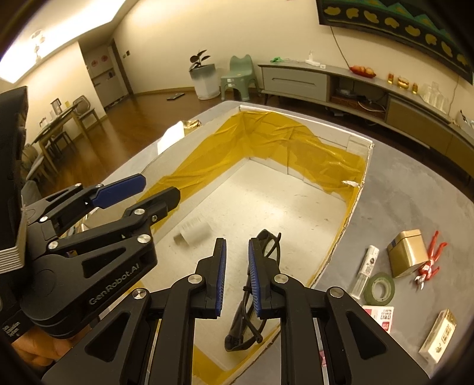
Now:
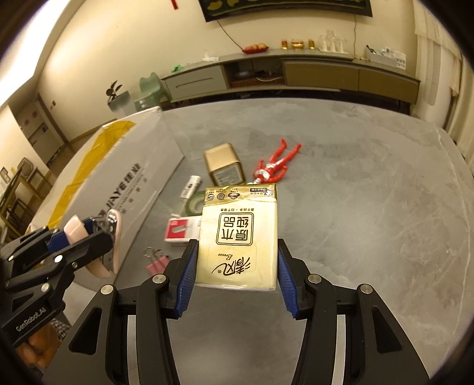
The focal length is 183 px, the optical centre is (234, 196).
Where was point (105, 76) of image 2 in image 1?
[194, 42]
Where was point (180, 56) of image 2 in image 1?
[281, 48]
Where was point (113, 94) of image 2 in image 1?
[198, 62]
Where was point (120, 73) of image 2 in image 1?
[211, 44]
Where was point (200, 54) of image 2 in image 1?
[304, 53]
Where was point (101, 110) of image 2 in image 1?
[179, 74]
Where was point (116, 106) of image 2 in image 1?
[199, 75]
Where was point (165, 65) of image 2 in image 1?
[262, 51]
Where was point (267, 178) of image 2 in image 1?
[429, 275]
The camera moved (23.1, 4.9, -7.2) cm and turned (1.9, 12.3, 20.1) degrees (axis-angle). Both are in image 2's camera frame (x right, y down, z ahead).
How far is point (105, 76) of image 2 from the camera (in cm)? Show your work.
Match in image 1: (194, 42)
Lens distortion: too large to triangulate
Estimated depth ≈ 171.2 cm
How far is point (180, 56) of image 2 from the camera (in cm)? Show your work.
Match in image 1: (281, 48)
Lens distortion: too large to triangulate
Estimated depth ≈ 143.8 cm
